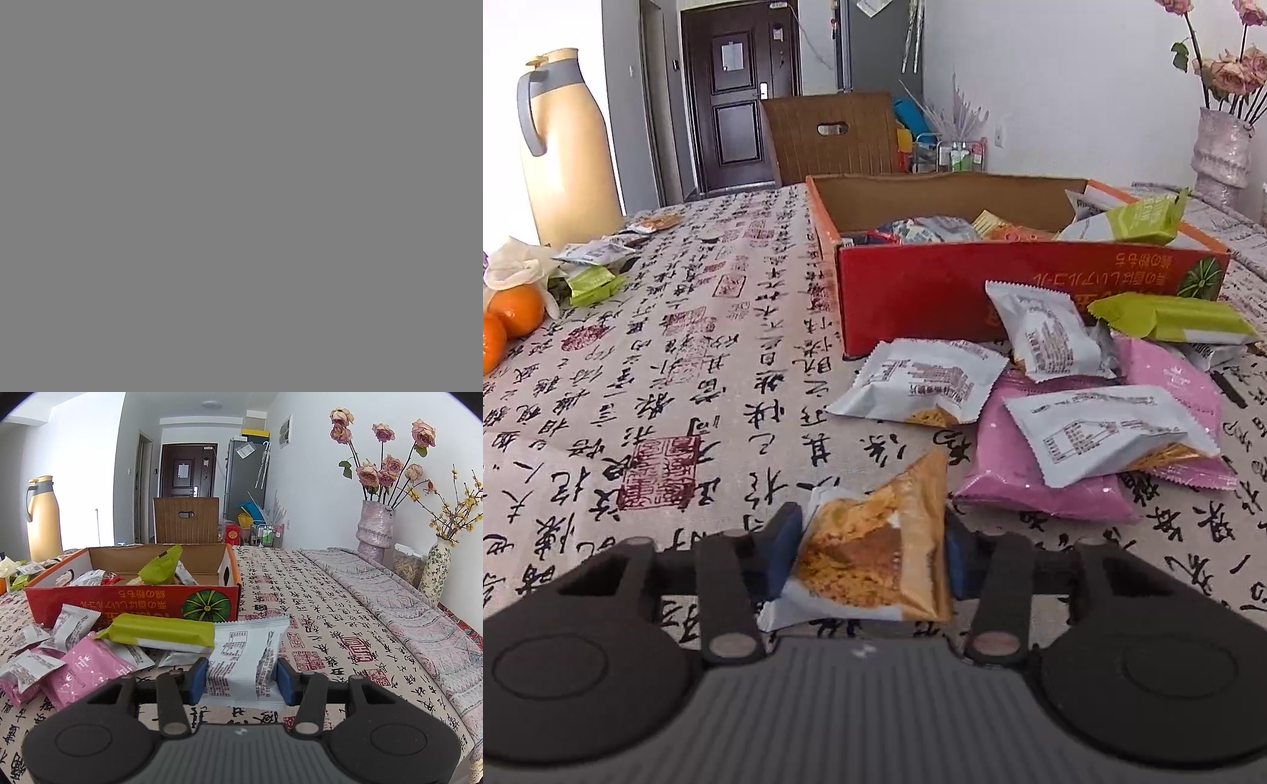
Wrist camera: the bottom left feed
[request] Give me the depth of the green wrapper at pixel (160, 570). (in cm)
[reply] 23.2 centimetres.
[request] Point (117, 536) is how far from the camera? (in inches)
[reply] 100.0 inches.
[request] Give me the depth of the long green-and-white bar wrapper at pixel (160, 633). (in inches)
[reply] 8.5 inches.
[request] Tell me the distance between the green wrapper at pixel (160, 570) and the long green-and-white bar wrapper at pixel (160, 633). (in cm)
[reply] 7.0 centimetres.
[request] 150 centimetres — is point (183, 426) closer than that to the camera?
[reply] No.
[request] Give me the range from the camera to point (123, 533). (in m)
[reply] 2.741 metres.
